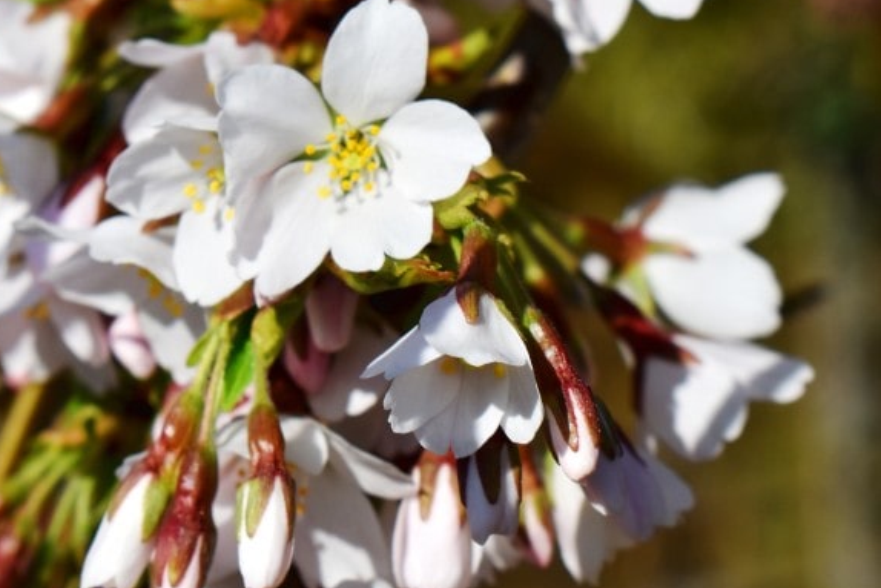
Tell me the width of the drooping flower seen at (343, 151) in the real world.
0.033 meters
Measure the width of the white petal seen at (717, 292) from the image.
0.011 meters
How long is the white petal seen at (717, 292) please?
0.017 meters
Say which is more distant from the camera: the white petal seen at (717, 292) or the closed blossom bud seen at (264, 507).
The white petal
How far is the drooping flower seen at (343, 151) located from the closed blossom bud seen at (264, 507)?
0.041 meters
